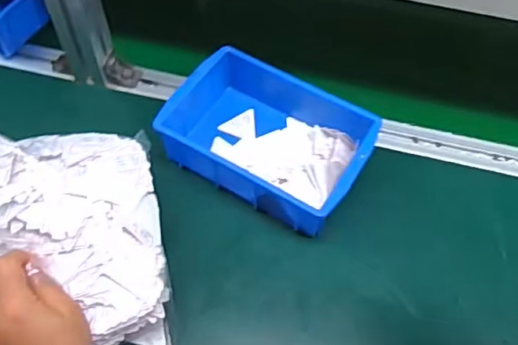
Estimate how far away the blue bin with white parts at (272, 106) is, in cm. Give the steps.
Opposite edges: (179, 87), (354, 184)
Physical size ≈ 21.4 cm
Size in pixels = √((354 − 179)² + (184 − 87)²) = 200 px
Focal length ≈ 560 px
Depth = focal length × physical size ÷ size in pixels = 560 × 21.4 ÷ 200 = 59.9 cm
